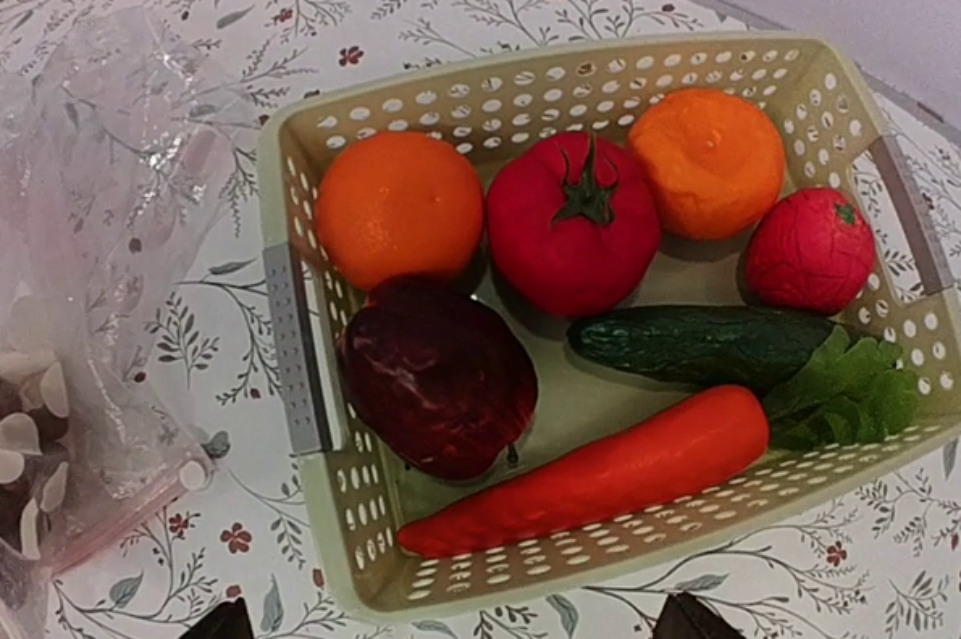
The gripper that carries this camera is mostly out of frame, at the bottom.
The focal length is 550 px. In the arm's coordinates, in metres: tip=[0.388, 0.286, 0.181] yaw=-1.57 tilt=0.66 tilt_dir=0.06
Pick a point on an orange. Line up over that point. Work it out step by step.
Orange: pixel (711, 152)
Where the gripper would land: (468, 539)
Error right in the image ~ 0.118 m
Error up in the image ~ 0.165 m
Image right, in the arm's axes = (cos(yaw), sin(yaw)) = (cos(-1.57), sin(-1.57)) = (0.001, -1.000)
Image up, in the arm's axes = (-sin(yaw), cos(yaw)) = (1.000, 0.001)
Move = error right * image right + error up * image up = 0.118 * (0.001, -1.000) + 0.165 * (1.000, 0.001) = (0.165, -0.118) m
New position = tip + move = (0.388, 0.286) + (0.165, -0.118) = (0.553, 0.168) m
Distance to move = sqrt(0.165**2 + (-0.118)**2) = 0.203 m
Lined up before the move (within 0.02 m)? 0.203 >= 0.02, so no
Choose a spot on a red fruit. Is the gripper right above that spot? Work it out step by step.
Red fruit: pixel (570, 207)
Where the gripper would land: (468, 539)
Error right in the image ~ 0.046 m
Error up in the image ~ 0.131 m
Image right, in the arm's axes = (cos(yaw), sin(yaw)) = (cos(-1.57), sin(-1.57)) = (0.001, -1.000)
Image up, in the arm's axes = (-sin(yaw), cos(yaw)) = (1.000, 0.001)
Move = error right * image right + error up * image up = 0.046 * (0.001, -1.000) + 0.131 * (1.000, 0.001) = (0.131, -0.046) m
New position = tip + move = (0.388, 0.286) + (0.131, -0.046) = (0.519, 0.240) m
Distance to move = sqrt(0.131**2 + (-0.046)**2) = 0.139 m
Lined up (within 0.02 m)? 0.139 >= 0.02, so no
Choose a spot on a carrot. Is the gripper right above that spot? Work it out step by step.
Carrot: pixel (693, 446)
Where the gripper would land: (468, 539)
Error right in the image ~ 0.097 m
Error up in the image ~ 0.035 m
Image right, in the arm's axes = (cos(yaw), sin(yaw)) = (cos(-1.57), sin(-1.57)) = (0.001, -1.000)
Image up, in the arm's axes = (-sin(yaw), cos(yaw)) = (1.000, 0.001)
Move = error right * image right + error up * image up = 0.097 * (0.001, -1.000) + 0.035 * (1.000, 0.001) = (0.035, -0.097) m
New position = tip + move = (0.388, 0.286) + (0.035, -0.097) = (0.423, 0.189) m
Distance to move = sqrt(0.035**2 + (-0.097)**2) = 0.103 m
Lined up (within 0.02 m)? 0.103 >= 0.02, so no
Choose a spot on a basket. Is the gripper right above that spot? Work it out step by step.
Basket: pixel (493, 107)
Where the gripper would land: (468, 539)
Error right in the image ~ 0.018 m
Error up in the image ~ 0.193 m
Image right, in the arm's axes = (cos(yaw), sin(yaw)) = (cos(-1.57), sin(-1.57)) = (0.001, -1.000)
Image up, in the arm's axes = (-sin(yaw), cos(yaw)) = (1.000, 0.001)
Move = error right * image right + error up * image up = 0.018 * (0.001, -1.000) + 0.193 * (1.000, 0.001) = (0.193, -0.018) m
New position = tip + move = (0.388, 0.286) + (0.193, -0.018) = (0.581, 0.268) m
Distance to move = sqrt(0.193**2 + (-0.018)**2) = 0.194 m
Lined up (within 0.02 m)? 0.194 >= 0.02, so no
